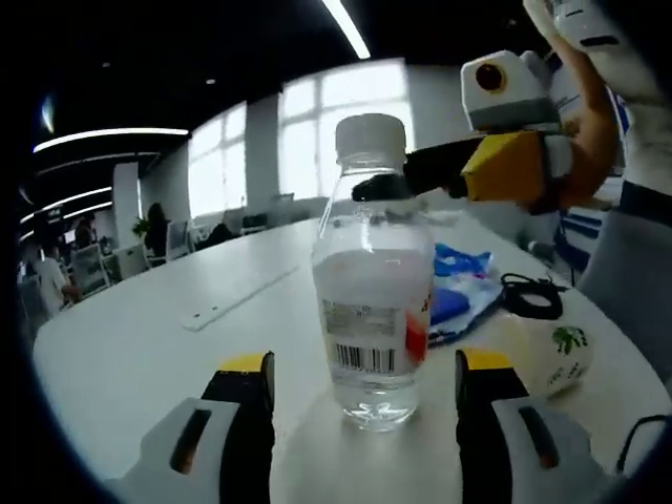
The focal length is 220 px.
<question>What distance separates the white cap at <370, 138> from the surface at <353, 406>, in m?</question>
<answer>About 0.133 m.</answer>
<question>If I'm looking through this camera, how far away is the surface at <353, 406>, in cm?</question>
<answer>I'd say 10.6 cm.</answer>
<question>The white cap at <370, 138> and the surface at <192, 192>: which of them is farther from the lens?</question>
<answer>It's the surface at <192, 192>.</answer>
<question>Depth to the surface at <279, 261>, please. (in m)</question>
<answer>Roughly 0.532 m.</answer>
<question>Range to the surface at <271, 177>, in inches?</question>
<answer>The surface at <271, 177> sits about 107.3 in away.</answer>
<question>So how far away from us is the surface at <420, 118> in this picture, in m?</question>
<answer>1.992 m from the camera.</answer>
